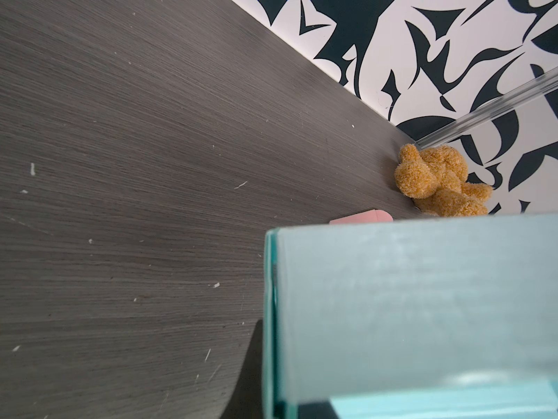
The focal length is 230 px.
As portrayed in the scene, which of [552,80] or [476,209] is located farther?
[552,80]

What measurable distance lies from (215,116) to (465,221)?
0.981 feet

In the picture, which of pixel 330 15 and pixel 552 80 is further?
pixel 552 80

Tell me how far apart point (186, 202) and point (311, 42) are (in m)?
0.465

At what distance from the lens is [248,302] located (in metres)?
0.260

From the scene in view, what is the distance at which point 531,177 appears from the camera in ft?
2.016

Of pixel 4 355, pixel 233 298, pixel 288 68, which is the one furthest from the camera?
pixel 288 68

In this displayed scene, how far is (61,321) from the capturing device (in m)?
0.170

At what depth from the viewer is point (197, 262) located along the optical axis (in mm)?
239

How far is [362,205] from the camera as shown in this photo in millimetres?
459

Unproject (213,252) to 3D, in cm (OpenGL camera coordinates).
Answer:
(-7.0, -4.3, -25.2)

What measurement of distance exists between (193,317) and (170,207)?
103 mm

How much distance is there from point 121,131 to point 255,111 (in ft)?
0.613

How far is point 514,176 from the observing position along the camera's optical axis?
0.641 m

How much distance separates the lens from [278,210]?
0.325m

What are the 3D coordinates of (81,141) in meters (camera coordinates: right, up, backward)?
(-0.178, 0.057, -0.206)

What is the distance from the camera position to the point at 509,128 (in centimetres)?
66.6
